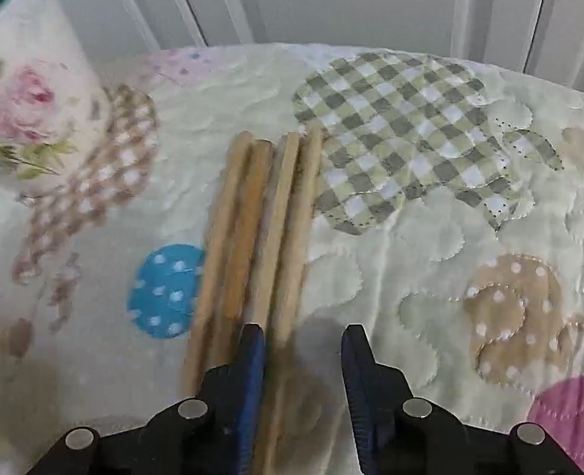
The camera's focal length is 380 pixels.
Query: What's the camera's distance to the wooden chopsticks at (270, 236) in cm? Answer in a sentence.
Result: The camera is 15.2 cm from the wooden chopsticks at (270, 236).
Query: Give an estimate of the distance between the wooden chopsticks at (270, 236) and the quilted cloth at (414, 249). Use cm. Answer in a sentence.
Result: I get 5.7 cm.
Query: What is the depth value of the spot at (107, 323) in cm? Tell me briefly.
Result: 15.1 cm or so.
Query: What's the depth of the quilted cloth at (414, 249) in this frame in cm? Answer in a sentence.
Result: Its depth is about 13.8 cm.
